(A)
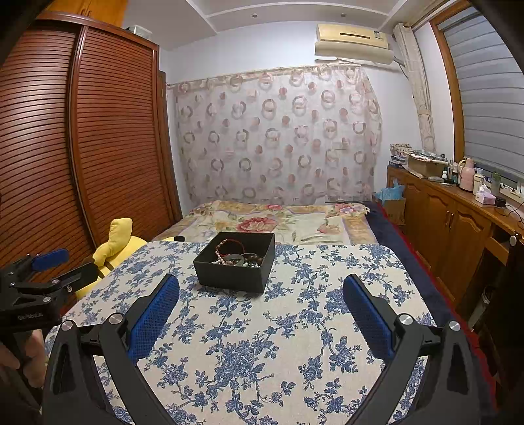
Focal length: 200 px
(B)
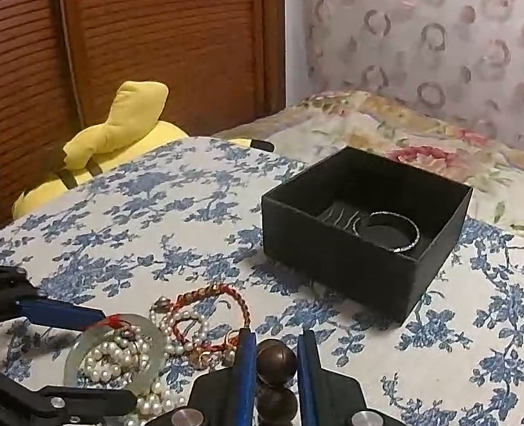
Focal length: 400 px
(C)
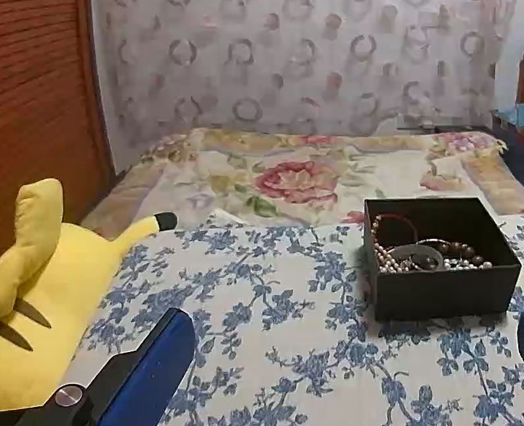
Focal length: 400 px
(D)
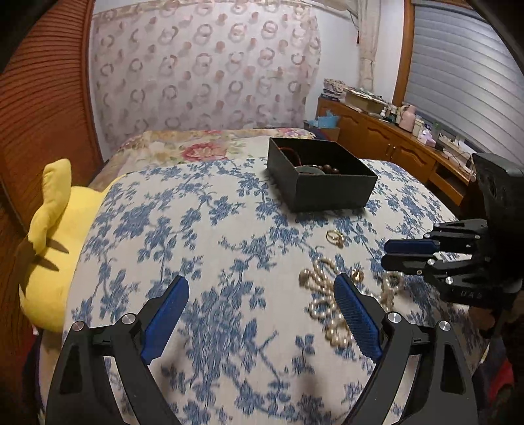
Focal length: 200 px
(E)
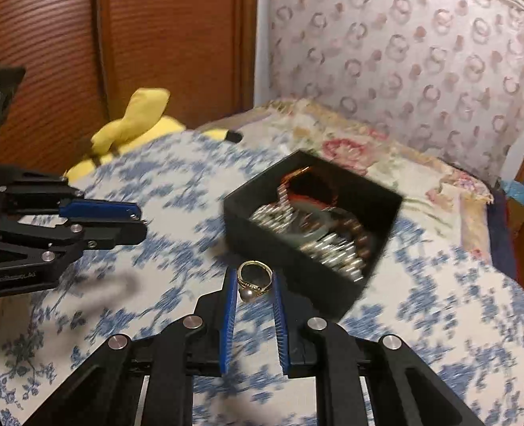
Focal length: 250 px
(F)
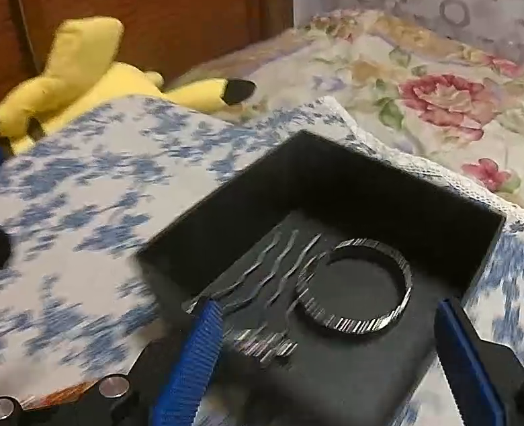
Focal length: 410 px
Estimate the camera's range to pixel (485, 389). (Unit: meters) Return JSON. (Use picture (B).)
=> {"answer_m": 0.20}
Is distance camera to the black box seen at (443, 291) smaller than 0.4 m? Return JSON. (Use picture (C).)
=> {"answer": true}
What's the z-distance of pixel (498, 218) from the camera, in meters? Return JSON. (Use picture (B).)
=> {"answer_m": 0.85}
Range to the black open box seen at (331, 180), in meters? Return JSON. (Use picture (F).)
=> {"answer_m": 0.24}
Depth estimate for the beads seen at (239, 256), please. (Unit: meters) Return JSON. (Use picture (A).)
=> {"answer_m": 0.42}
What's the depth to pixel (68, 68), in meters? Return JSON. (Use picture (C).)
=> {"answer_m": 1.05}
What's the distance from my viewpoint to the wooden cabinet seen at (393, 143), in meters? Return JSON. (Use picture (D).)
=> {"answer_m": 1.22}
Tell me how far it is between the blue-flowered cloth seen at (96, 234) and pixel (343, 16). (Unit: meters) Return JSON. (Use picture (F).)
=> {"answer_m": 1.17}
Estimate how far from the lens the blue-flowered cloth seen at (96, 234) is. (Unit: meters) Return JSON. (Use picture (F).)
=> {"answer_m": 0.28}
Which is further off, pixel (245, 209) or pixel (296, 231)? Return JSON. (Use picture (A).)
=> {"answer": "pixel (245, 209)"}
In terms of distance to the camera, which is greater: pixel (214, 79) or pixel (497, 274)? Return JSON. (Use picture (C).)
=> {"answer": "pixel (214, 79)"}
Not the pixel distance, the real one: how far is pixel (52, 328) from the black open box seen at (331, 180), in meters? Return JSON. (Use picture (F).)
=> {"answer_m": 0.19}
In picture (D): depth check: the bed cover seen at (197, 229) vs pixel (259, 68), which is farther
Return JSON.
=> {"answer": "pixel (259, 68)"}
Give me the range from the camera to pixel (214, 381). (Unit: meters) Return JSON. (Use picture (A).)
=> {"answer_m": 0.18}
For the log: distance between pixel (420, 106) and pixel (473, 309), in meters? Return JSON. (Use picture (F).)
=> {"answer_m": 0.78}
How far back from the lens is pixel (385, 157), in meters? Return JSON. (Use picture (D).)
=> {"answer_m": 1.33}
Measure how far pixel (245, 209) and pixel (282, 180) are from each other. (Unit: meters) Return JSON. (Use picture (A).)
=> {"answer_m": 0.80}
